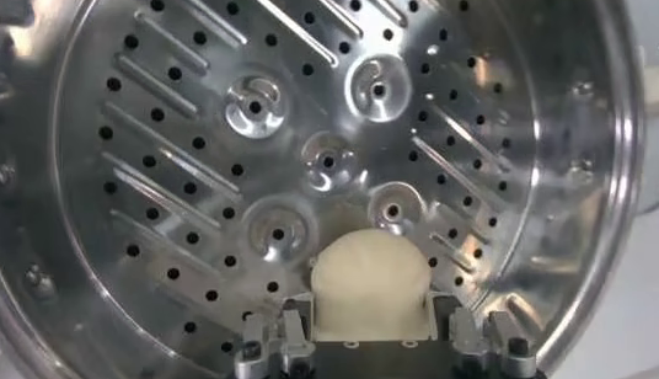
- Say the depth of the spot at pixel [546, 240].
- 9.6 in, roughly.
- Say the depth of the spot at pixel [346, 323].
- 9.0 in, roughly.
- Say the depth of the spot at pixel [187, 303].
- 9.3 in, roughly.
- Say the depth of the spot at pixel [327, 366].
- 5.9 in, roughly.
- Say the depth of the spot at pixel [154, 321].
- 9.1 in, roughly.
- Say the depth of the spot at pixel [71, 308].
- 7.7 in, roughly.
